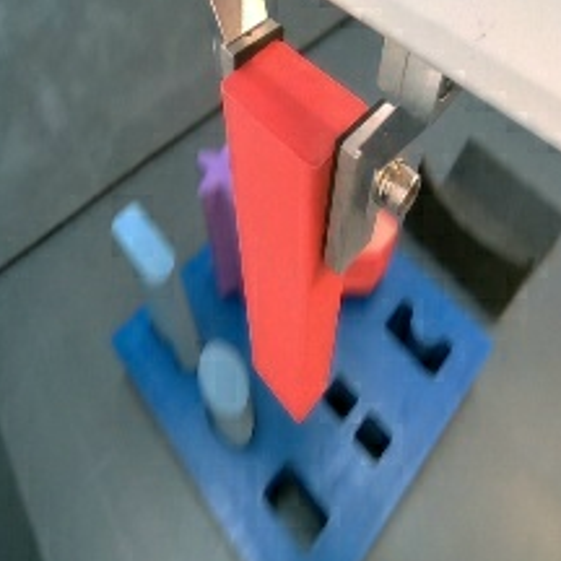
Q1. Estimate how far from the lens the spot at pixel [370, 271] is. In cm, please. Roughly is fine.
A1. 33 centimeters.

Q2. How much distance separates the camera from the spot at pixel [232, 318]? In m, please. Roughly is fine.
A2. 0.35 meters.

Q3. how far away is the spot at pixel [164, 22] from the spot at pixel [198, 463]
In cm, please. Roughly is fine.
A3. 39 centimeters.

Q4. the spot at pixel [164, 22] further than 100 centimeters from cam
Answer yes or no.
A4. No.

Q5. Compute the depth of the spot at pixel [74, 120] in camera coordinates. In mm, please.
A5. 448 millimeters.

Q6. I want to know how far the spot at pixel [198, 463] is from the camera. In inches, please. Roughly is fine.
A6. 12 inches.

